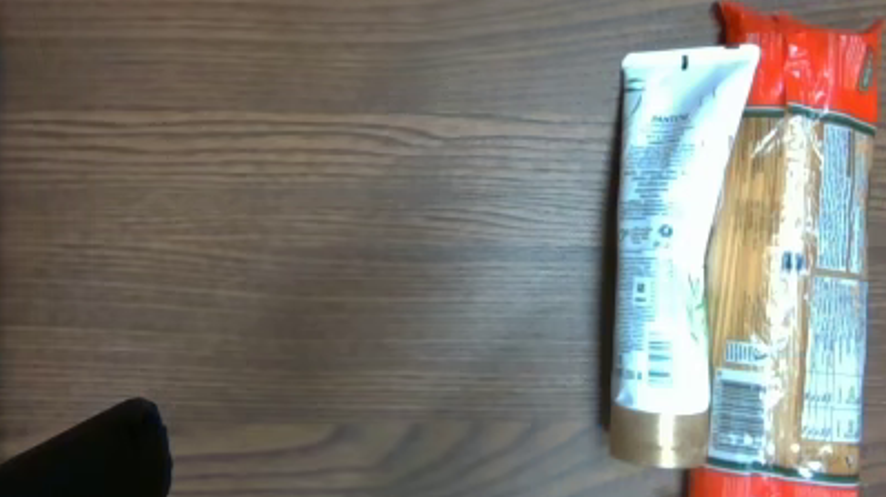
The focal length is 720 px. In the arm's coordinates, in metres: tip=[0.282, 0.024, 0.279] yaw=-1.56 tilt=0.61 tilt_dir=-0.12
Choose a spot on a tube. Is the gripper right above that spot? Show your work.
Tube: at (687, 85)
Where the gripper would land: (482, 332)
Error right in the picture ≈ 0.102 m
Error up in the picture ≈ 0.128 m
Picture right, in the arm's axes = (cos(yaw), sin(yaw)) = (cos(-1.56), sin(-1.56)) = (0.011, -1.000)
Picture up, in the arm's axes = (-sin(yaw), cos(yaw)) = (1.000, 0.011)
Move = error right * picture right + error up * picture up = 0.102 * (0.011, -1.000) + 0.128 * (1.000, 0.011) = (0.129, -0.101) m
Goal = tip + move = (0.282, 0.024) + (0.129, -0.101) = (0.411, -0.077) m
Distance to move = sqrt(0.129^2 + (-0.101)^2) = 0.164 m
Lined up (within 0.02 m)? 0.164 >= 0.02, so no
